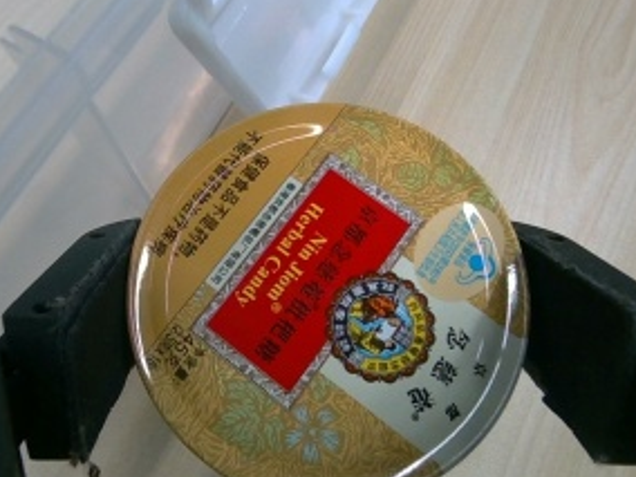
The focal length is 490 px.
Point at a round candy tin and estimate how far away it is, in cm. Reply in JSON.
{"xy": [330, 310], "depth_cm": 7.7}
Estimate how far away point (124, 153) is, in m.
0.19
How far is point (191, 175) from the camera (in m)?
0.08
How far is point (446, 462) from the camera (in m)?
0.07
